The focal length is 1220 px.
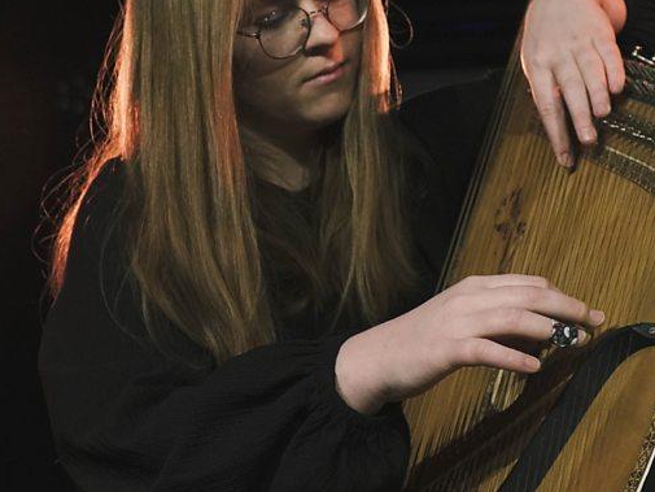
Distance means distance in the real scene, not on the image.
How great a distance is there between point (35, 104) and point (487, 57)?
1.32 meters

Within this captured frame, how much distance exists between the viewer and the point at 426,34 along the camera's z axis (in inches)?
138

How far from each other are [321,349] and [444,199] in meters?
0.54

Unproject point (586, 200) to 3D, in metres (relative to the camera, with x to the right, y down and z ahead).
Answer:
(0.24, -0.04, 1.13)

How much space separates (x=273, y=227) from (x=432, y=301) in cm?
47

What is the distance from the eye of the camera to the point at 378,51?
5.01ft

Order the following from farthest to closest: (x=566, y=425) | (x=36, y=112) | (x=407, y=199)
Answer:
(x=36, y=112), (x=407, y=199), (x=566, y=425)

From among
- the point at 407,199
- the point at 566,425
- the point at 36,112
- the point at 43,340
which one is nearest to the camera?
the point at 566,425

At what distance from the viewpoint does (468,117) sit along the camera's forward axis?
5.41ft

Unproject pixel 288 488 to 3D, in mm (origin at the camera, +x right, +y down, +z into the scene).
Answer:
(-33, 207, 1051)

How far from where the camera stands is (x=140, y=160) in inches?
57.0

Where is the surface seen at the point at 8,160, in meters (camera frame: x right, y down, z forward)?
(-0.94, -0.25, 3.67)

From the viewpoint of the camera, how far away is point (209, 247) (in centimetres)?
135

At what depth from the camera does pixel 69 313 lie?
1292mm

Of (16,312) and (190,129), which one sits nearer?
(190,129)

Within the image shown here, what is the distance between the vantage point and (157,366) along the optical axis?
121cm

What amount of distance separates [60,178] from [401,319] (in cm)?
295

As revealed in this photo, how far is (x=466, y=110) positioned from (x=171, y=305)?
1.85ft

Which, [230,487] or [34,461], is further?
[34,461]

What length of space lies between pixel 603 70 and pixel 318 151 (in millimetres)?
502

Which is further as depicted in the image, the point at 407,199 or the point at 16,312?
the point at 16,312

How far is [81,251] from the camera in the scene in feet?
4.43

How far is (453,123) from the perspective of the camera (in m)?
1.66
